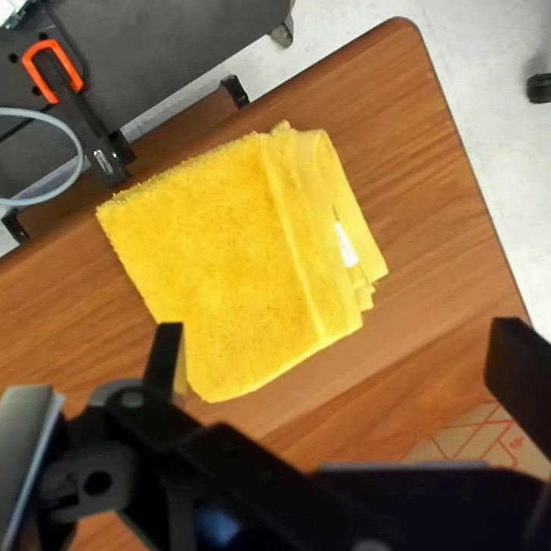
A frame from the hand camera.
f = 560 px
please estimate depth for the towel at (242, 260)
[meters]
It's 0.414 m away.
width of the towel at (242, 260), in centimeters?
Just about 17.5 cm.
